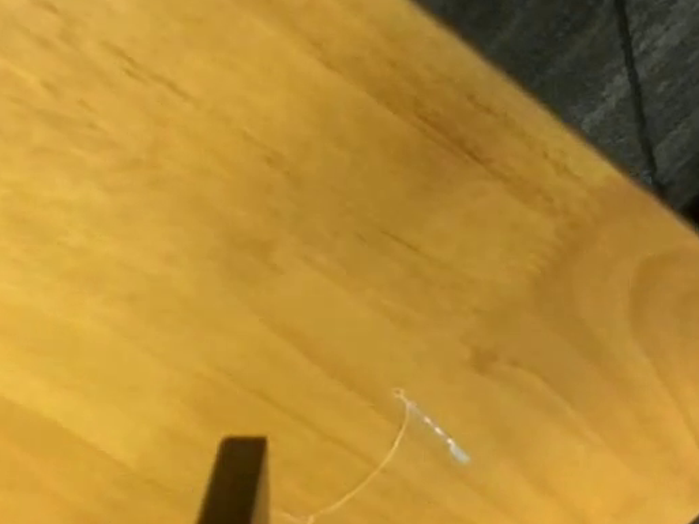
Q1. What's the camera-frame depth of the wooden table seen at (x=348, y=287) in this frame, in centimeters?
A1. 26.0 cm

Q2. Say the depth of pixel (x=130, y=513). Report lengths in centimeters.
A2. 28.3 cm

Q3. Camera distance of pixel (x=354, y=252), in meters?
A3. 0.256 m

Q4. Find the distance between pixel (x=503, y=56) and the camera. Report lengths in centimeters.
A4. 118.3 cm

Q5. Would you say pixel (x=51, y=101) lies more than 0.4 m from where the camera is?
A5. No

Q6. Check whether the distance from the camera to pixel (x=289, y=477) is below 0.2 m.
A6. No

